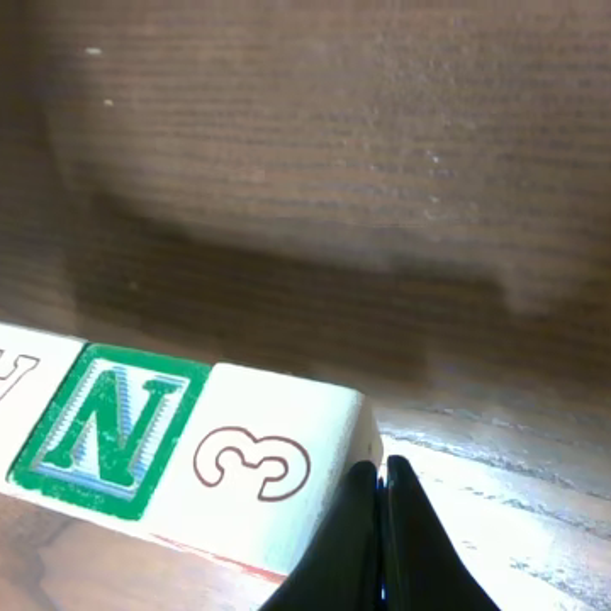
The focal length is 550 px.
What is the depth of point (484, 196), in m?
0.135
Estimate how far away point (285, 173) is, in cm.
15.2
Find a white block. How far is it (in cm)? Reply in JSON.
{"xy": [279, 431], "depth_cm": 9.2}
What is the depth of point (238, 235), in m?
0.157
